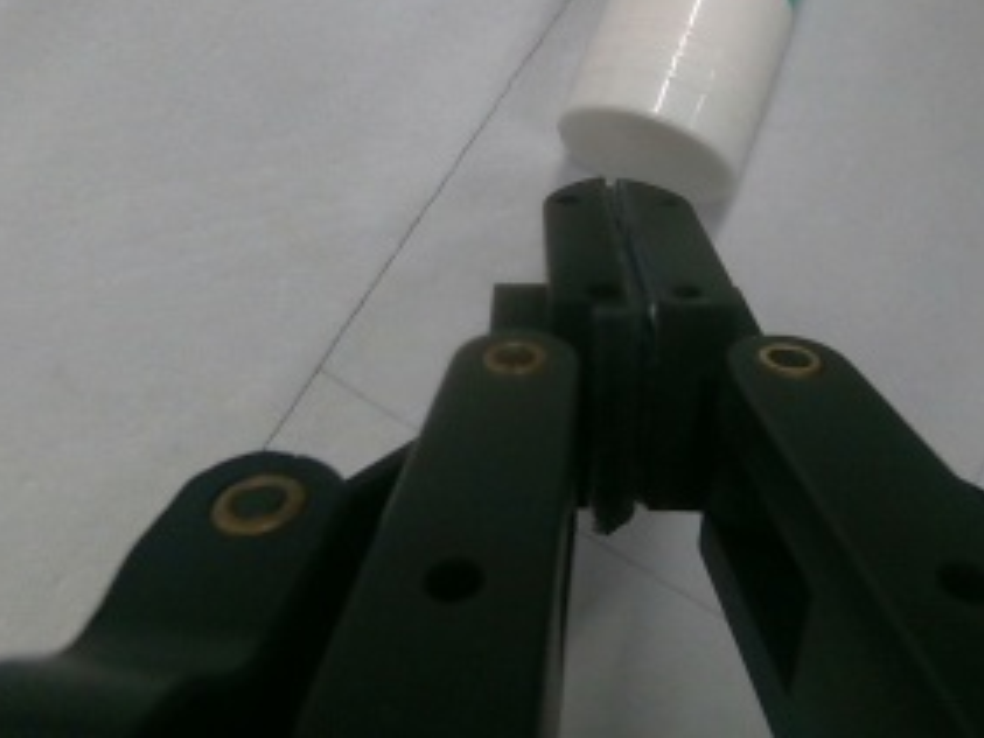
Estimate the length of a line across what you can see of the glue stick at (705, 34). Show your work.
True size ≈ 2.5 cm
Endpoints: (609, 1), (778, 60)
Apparent size = √((778 − 609)² + (60 − 1)²) = 179 px
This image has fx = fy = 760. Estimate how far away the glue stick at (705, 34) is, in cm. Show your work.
Depth = focal length × true size ÷ apparent size = 760 × 2.5 ÷ 179 = 10.6 cm
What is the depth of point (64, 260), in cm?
10.8
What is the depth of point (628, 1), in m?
0.103
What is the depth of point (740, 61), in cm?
10.1
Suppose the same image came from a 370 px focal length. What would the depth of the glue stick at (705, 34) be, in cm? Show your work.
Depth = focal length × true size ÷ apparent size = 370 × 2.5 ÷ 179 = 5.2 cm
